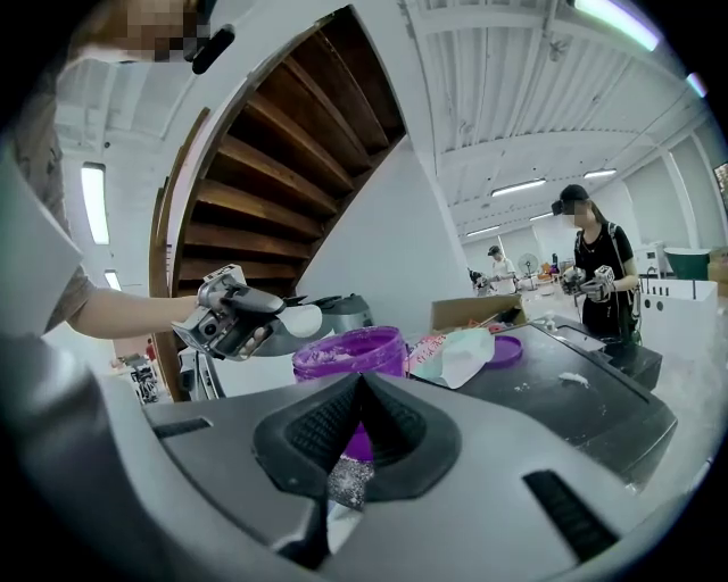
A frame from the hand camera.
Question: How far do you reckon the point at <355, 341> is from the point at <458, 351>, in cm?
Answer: ~21.3 cm

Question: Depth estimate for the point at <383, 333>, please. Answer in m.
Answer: ~0.300 m

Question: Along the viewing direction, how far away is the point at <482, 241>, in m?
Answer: ~3.750 m

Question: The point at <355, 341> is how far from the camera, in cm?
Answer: ~32.6 cm

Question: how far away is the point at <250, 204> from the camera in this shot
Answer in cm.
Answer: ~97.3 cm

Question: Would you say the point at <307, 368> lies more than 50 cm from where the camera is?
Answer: no

